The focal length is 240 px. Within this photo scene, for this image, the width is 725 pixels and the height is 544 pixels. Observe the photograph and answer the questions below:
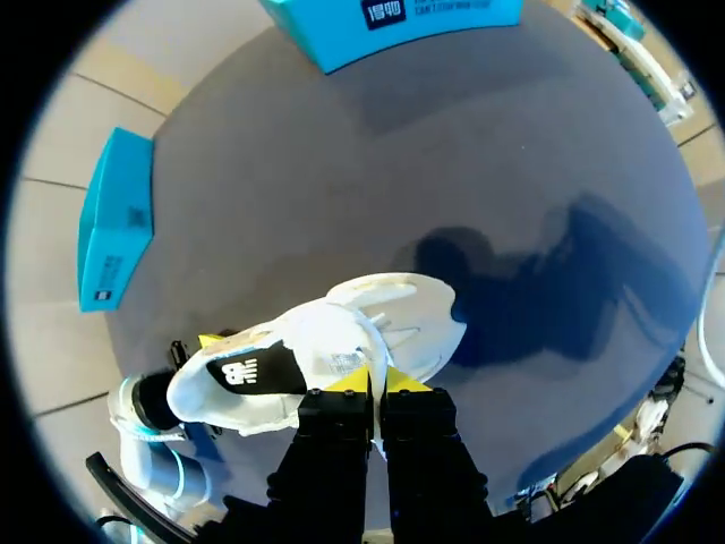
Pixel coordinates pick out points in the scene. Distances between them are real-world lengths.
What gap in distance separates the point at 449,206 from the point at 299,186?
0.157 m

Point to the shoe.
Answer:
[296, 353]

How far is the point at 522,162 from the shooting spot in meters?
0.194

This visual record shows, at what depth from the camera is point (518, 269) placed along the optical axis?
7.81 inches

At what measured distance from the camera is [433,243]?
21.3 centimetres

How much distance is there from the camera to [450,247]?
210 mm

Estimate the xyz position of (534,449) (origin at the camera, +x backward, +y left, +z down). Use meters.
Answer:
(-0.190, -0.192, 0.211)

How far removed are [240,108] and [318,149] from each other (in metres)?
0.194

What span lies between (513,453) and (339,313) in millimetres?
276

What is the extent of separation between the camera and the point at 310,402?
0.080 m

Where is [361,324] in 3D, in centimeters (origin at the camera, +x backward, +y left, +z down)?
(-12.3, 0.9, 2.4)

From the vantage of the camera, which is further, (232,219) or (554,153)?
(232,219)

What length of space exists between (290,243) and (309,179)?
7.1 centimetres

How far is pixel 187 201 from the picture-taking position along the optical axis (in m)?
0.271

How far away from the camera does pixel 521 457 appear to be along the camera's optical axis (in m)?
0.193

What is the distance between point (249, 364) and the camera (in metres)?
0.205

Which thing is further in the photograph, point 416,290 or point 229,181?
point 229,181
